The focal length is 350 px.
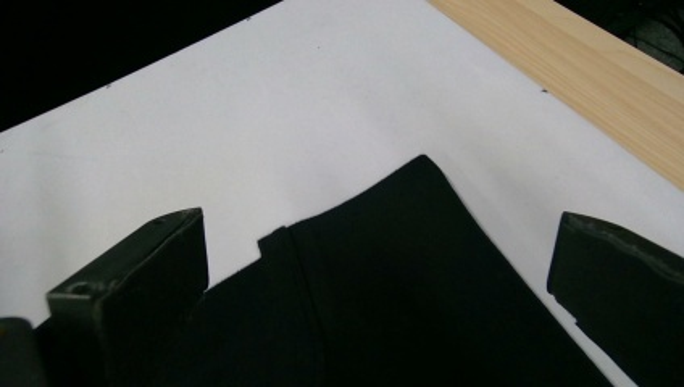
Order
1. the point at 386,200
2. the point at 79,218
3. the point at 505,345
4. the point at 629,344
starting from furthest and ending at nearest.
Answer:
1. the point at 79,218
2. the point at 386,200
3. the point at 505,345
4. the point at 629,344

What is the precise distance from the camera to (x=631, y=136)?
0.217 m

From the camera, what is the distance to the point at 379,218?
0.188 metres

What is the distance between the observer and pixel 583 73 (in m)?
0.246

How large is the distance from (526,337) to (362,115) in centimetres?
15.2

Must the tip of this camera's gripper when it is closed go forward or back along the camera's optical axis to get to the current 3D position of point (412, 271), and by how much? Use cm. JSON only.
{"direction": "forward", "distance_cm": 5.8}

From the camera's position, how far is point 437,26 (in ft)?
0.849

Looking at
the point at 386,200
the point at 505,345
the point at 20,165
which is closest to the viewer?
the point at 505,345

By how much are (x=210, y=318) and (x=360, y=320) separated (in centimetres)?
7.6

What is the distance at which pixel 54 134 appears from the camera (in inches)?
10.34

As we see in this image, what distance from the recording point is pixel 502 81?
0.737 ft

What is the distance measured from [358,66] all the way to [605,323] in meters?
0.217

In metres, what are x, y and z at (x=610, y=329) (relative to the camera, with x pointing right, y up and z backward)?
(0.056, -0.029, -0.073)

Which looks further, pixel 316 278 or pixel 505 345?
pixel 316 278

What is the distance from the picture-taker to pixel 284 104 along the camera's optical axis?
243 millimetres

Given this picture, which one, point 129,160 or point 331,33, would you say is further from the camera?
point 331,33

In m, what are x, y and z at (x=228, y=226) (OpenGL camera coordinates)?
(-0.065, -0.019, -0.202)

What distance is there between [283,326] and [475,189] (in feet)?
0.402

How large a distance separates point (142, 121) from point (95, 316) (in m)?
0.240

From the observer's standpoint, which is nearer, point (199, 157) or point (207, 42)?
point (199, 157)

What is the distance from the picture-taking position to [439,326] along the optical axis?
0.157 m

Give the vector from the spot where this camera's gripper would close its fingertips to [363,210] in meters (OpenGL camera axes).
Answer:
(0.003, -0.003, -0.080)

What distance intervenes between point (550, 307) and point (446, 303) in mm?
47

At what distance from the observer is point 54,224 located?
0.725ft

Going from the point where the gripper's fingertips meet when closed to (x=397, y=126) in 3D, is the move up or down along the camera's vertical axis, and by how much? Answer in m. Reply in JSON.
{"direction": "up", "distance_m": 0.048}

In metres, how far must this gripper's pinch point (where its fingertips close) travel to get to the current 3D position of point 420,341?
0.077

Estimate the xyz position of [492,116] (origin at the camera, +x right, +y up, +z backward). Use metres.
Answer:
(0.092, 0.047, -0.212)
